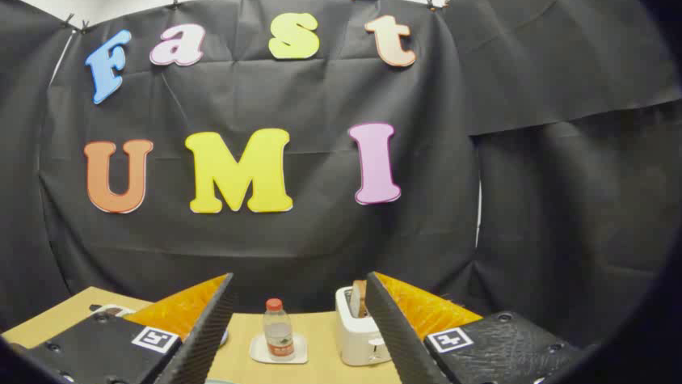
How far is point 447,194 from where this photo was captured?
89.9 cm

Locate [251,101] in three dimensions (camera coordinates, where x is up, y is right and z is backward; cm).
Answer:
(34.4, -29.4, -78.3)

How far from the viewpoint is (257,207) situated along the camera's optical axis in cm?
79.6

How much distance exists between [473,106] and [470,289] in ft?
2.733

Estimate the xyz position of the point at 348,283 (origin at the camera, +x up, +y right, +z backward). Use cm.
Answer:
(-37.1, 3.6, -86.9)

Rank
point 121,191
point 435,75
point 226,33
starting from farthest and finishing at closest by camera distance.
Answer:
point 435,75 > point 226,33 > point 121,191

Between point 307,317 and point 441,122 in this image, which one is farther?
point 441,122

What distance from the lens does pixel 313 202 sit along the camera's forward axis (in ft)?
2.739

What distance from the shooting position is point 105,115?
640mm

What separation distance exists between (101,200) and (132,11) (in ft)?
3.472

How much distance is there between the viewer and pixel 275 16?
0.787 metres

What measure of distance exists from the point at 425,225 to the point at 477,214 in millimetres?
228

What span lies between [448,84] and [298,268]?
3.142ft

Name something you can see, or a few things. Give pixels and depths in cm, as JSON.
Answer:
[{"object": "small bottle", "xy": [278, 329], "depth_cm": 43.6}, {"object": "white toaster", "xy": [359, 335], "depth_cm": 42.5}]

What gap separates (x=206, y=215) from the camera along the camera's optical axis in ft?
2.488

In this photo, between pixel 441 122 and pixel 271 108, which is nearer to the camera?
pixel 271 108

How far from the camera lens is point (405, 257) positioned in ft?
2.984

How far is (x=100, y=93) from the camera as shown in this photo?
2.042 ft
